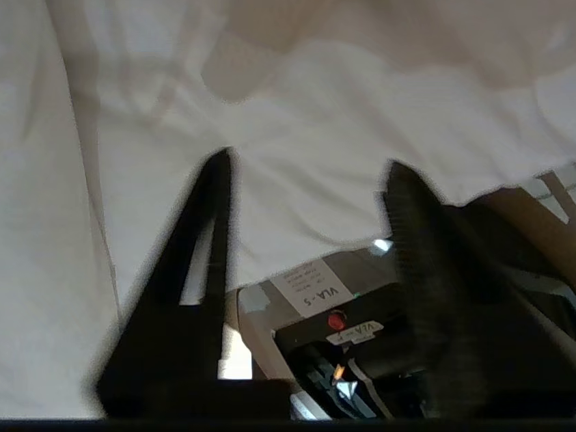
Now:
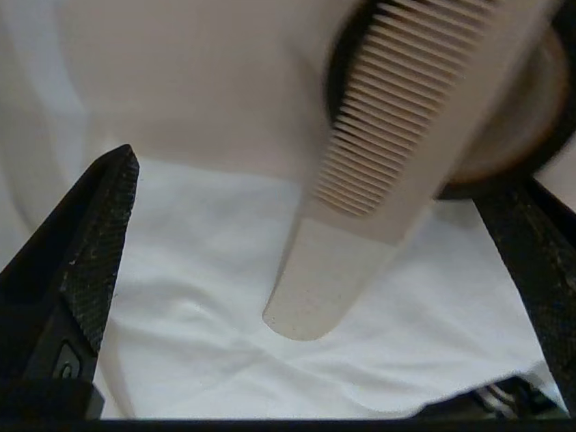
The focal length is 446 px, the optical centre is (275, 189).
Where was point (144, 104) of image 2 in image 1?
out of view
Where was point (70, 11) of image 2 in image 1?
out of view
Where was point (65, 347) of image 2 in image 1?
on the gripper
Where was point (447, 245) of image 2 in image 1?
[399, 29]
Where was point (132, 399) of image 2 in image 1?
[101, 175]
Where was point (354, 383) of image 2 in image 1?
[301, 190]
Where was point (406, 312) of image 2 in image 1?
[354, 105]
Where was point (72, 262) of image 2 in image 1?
on the gripper
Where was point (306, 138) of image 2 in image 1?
out of view
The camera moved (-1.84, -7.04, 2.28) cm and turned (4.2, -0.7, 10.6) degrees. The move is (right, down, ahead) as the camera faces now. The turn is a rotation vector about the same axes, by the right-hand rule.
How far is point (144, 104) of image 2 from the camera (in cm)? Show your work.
Same point in image 1: out of view, so can't triangulate
Depth by eye: about 13.6 cm
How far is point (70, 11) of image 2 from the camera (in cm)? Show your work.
Same point in image 1: out of view, so can't triangulate
Depth by eye: about 12.5 cm
